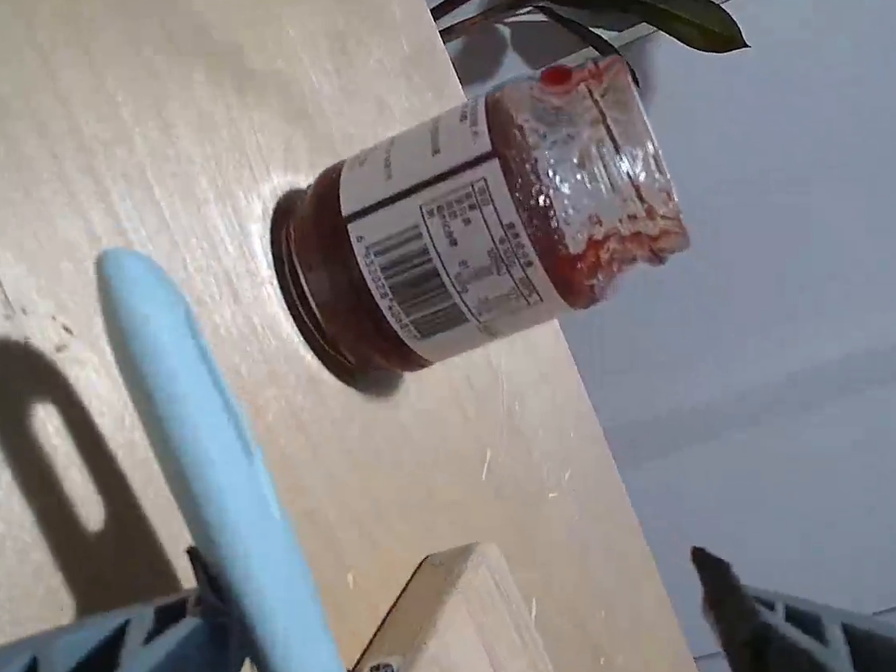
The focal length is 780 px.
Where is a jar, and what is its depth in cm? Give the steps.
Location: (504, 214)
Edges: (432, 119), (513, 331)
Apparent size = sqrt((513 - 432)^2 + (331 - 119)^2) = 227 px
Physical size: about 5.3 cm
Distance = focal length * physical size / apparent size = 780 * 5.3 / 227 = 18.2 cm
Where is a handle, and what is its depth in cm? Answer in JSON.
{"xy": [210, 458], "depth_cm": 8.8}
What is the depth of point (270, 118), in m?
0.209
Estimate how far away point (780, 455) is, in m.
1.573
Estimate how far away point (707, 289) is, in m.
1.690
